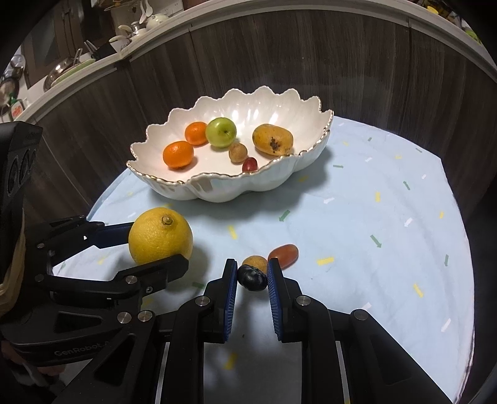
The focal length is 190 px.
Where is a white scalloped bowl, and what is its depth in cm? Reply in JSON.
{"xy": [213, 178], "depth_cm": 14.5}
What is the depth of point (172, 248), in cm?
12.4
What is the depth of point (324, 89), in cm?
38.7
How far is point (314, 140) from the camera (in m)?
0.218
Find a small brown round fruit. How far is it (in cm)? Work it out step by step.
Position in the image: (237, 152)
Endpoints: (238, 142), (238, 163)
Size in the image = 163 - 142 = 21 px
Real size: about 2.8 cm
Distance from the camera = focal length * real size / size in the image = 190 * 2.8 / 21 = 25.3 cm
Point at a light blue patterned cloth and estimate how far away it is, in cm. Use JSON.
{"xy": [373, 190], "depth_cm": 19.6}
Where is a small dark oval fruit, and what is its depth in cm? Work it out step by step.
Position in the image: (251, 278)
Endpoints: (245, 288), (258, 269)
Size in the image = sqrt((258 - 245)^2 + (288 - 269)^2) = 23 px
Real size: about 1.4 cm
Distance from the camera = focal length * real size / size in the image = 190 * 1.4 / 23 = 11.6 cm
